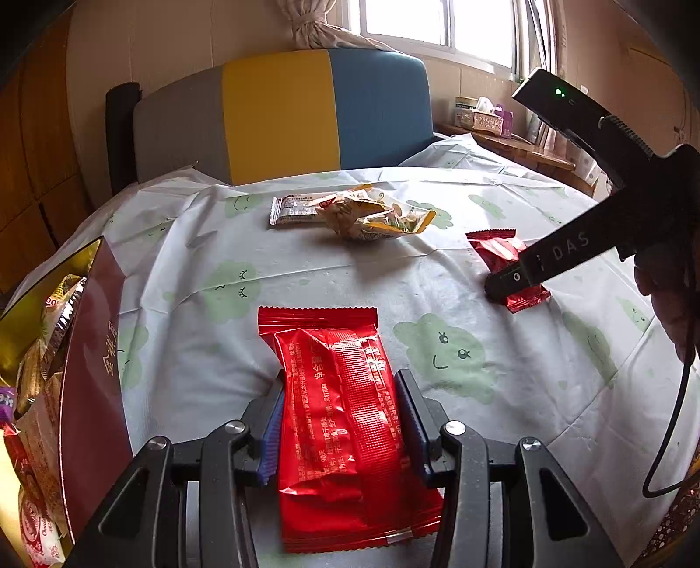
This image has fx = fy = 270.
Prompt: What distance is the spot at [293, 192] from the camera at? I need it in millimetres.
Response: 306

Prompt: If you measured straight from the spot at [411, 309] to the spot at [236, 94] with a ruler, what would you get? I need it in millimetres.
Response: 937

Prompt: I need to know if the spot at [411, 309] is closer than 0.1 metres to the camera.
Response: No

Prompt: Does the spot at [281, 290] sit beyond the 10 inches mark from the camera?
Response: No

